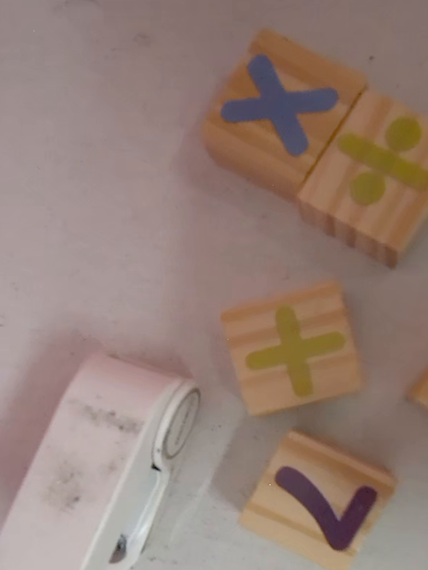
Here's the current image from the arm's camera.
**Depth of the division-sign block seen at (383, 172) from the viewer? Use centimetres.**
13.9 centimeters

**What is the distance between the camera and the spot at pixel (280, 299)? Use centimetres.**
13.5 centimeters

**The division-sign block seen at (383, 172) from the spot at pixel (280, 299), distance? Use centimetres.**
3.9 centimeters

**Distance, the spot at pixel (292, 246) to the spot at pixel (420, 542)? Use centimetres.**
9.2 centimeters

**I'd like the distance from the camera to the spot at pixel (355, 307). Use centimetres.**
14.5 centimeters

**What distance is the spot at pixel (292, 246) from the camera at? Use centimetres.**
15.3 centimeters

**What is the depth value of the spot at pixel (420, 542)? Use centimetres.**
12.4 centimeters

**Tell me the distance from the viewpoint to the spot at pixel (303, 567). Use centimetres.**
12.8 centimeters

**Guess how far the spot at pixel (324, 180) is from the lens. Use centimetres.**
14.1 centimeters

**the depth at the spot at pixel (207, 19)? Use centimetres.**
17.5 centimeters

